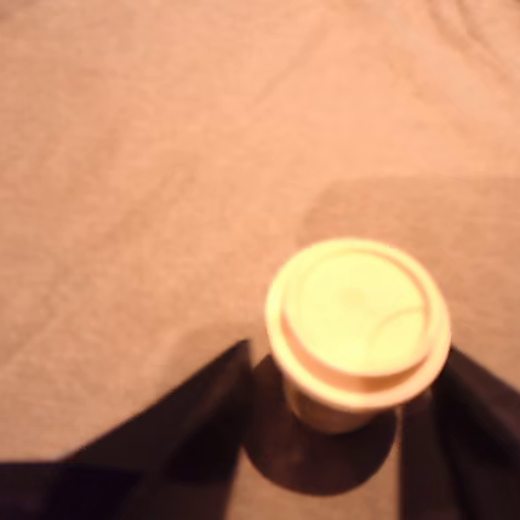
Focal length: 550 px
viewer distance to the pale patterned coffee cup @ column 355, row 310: 10.2 cm
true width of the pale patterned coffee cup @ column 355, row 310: 3.4 cm
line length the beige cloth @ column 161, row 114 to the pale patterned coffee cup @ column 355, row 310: 11.2 cm
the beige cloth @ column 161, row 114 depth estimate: 18.1 cm
